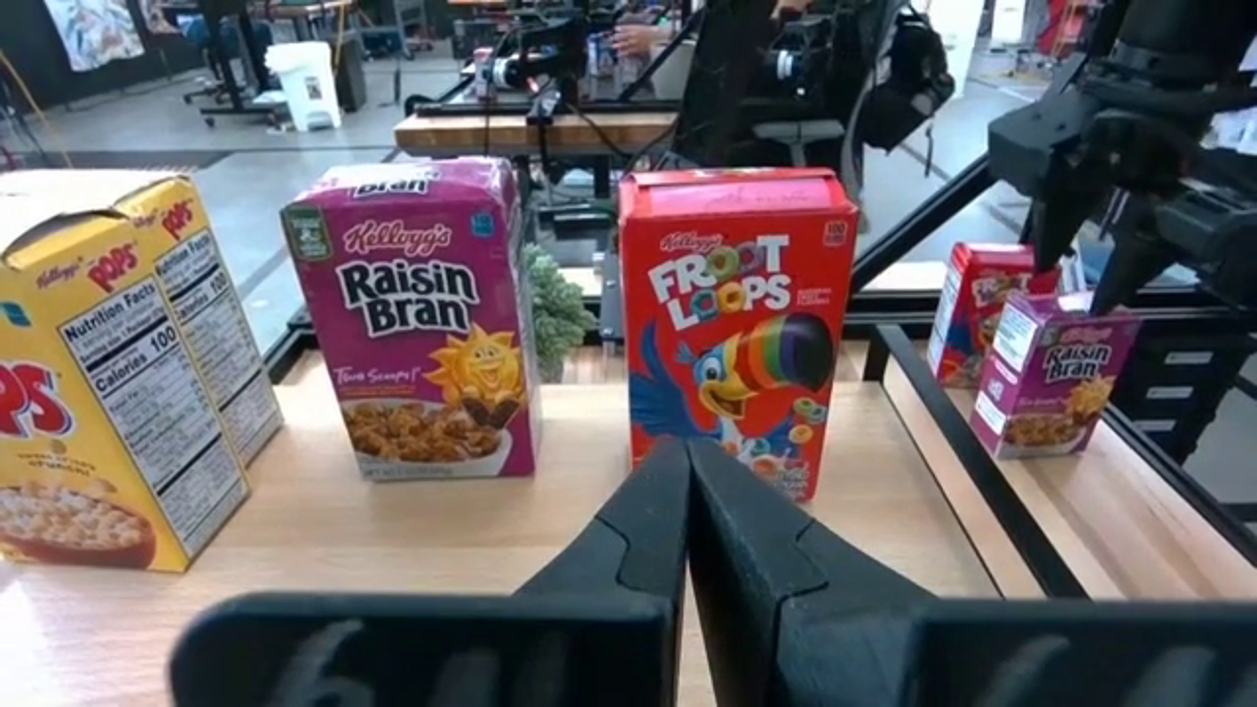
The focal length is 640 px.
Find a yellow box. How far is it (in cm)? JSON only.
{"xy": [138, 405], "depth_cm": 20.7}
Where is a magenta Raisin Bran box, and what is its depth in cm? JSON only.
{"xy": [403, 234], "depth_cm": 21.1}
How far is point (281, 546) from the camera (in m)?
0.243
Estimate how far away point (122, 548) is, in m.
0.226
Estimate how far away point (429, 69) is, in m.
5.311
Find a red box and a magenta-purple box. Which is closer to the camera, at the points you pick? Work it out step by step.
Red box: at (735, 234), depth ≈ 19.6 cm
Magenta-purple box: at (1063, 346), depth ≈ 44.4 cm
Comparison: 19.6 < 44.4
Answer: red box
